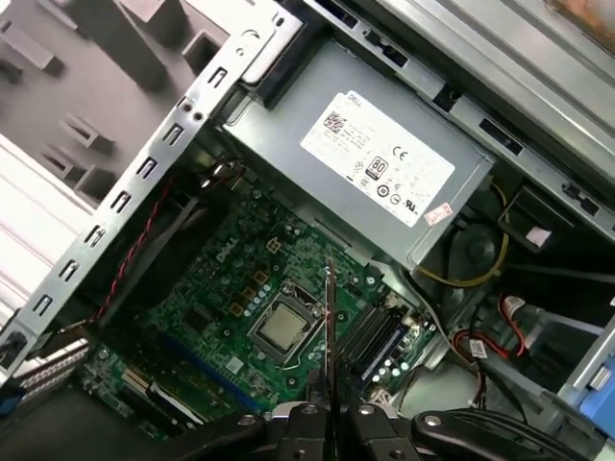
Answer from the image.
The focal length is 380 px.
<question>Can the camera see the processor right now? Write 1 for yes and 0 for no.</question>
<answer>1</answer>
<question>From the camera, how far is the grey power supply at (x=364, y=163), in millimetres? Write "NOT_FOUND" for anything that's not in the picture.</question>
<answer>212 mm</answer>
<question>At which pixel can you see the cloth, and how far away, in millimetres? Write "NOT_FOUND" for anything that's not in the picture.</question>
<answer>NOT_FOUND</answer>
